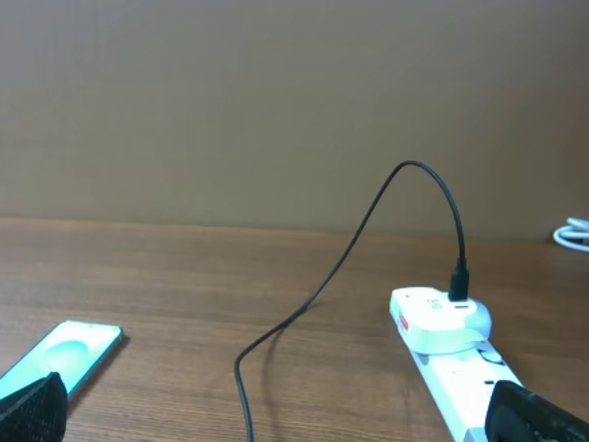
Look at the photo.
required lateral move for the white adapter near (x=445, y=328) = right
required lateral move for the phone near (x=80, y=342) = left
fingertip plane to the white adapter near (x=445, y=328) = 0.213 m
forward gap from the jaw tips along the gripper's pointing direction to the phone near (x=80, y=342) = 0.245 m
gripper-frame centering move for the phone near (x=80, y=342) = left: 0.179 m; down: 0.176 m
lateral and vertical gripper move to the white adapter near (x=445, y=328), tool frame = right: 0.131 m; down: 0.135 m
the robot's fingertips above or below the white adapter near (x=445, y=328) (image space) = below
